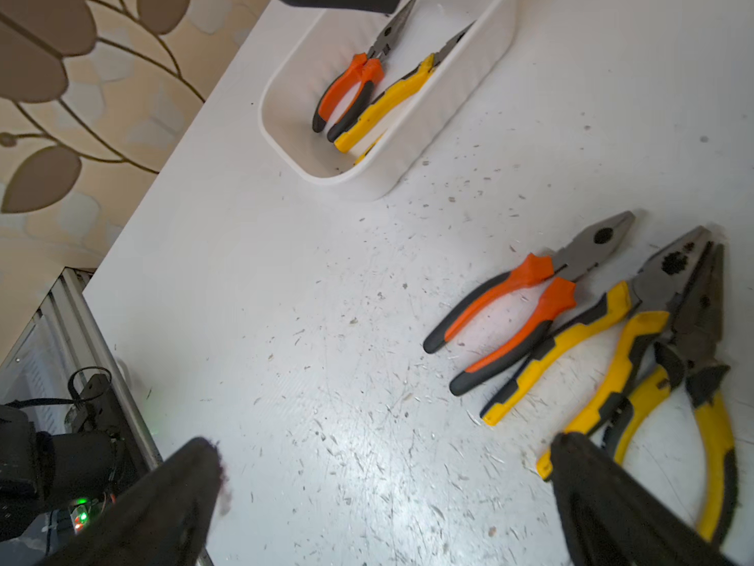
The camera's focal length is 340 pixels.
> In image coordinates where x increases rightward, what sign, negative or positive, does the horizontal displacement from the pliers seen at [597, 240] to the yellow-and-black plier seen at [359, 127] have?
negative
> For the pliers seen at [597, 240] to be deleted by the crop, which half of the frame should be trimmed off, right or left?
right
> If this photo were flipped upside down, would the pliers seen at [597, 240] appear above the yellow-and-black plier seen at [359, 127]?
yes
